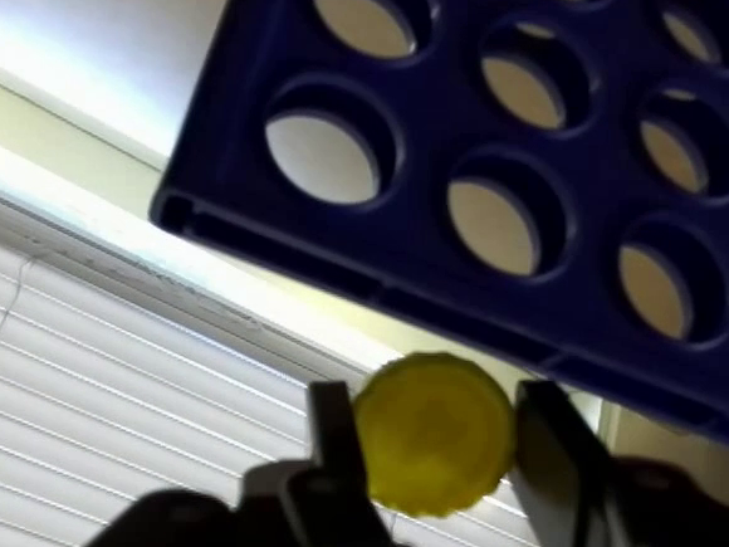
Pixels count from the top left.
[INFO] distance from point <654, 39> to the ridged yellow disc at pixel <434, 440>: 10 cm
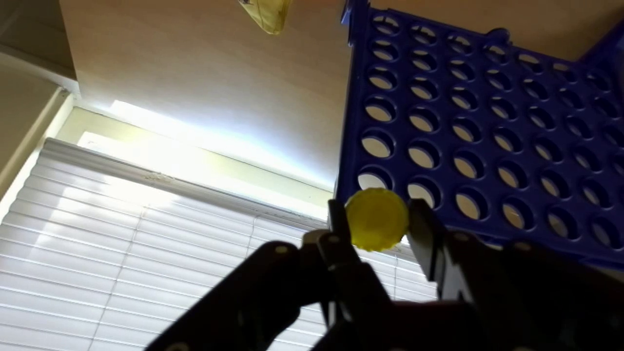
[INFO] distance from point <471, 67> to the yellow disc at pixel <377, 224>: 22 cm
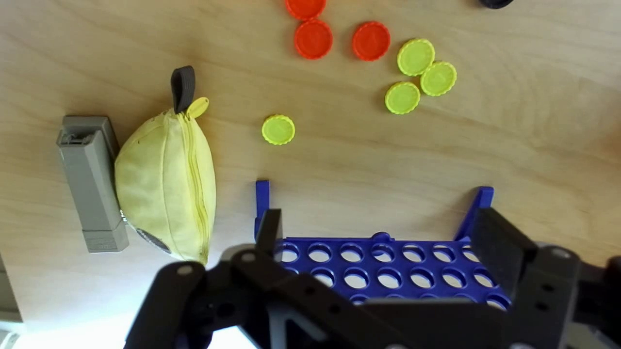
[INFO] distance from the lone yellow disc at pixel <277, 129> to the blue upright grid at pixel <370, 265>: 17 cm
